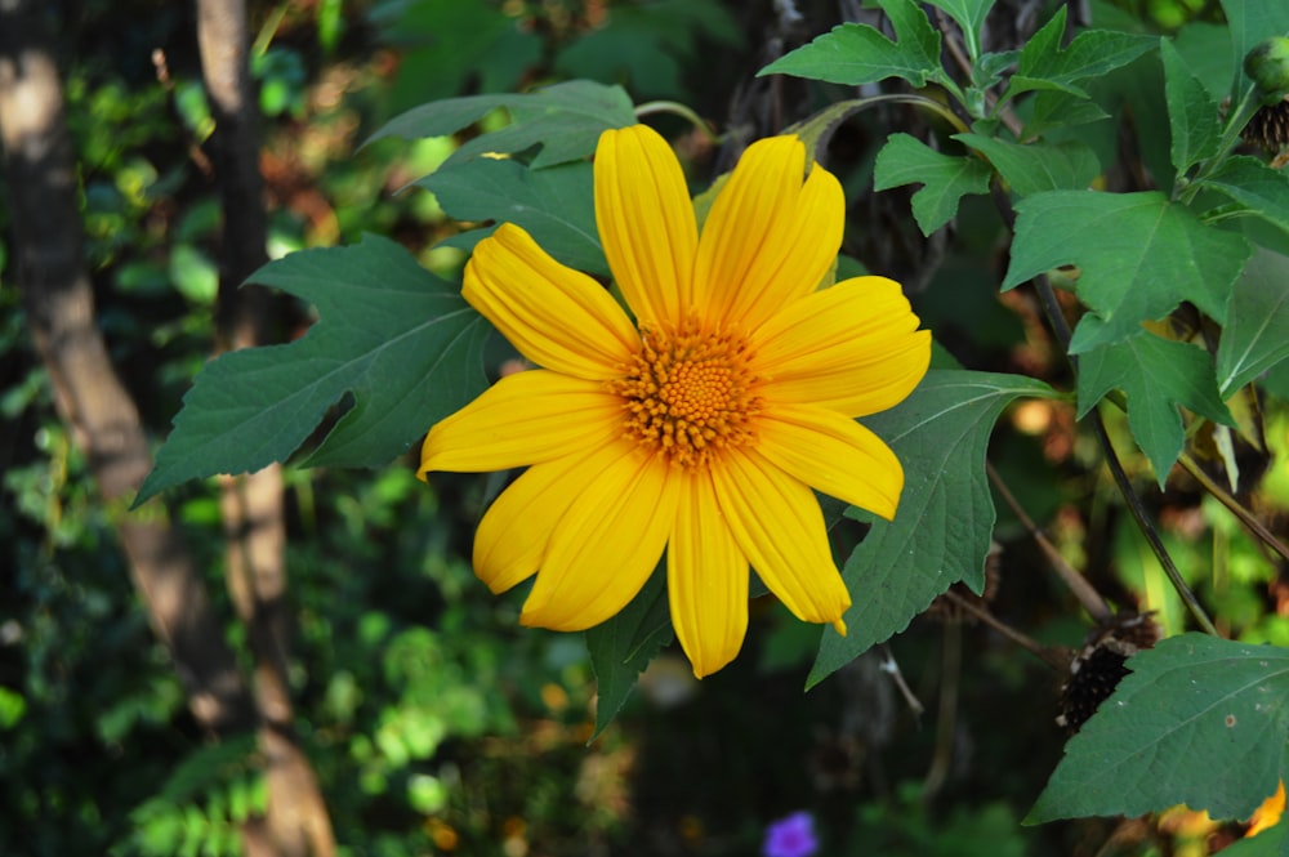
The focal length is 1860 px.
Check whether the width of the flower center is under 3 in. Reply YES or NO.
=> YES.
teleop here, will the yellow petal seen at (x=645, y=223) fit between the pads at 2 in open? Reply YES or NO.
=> YES.
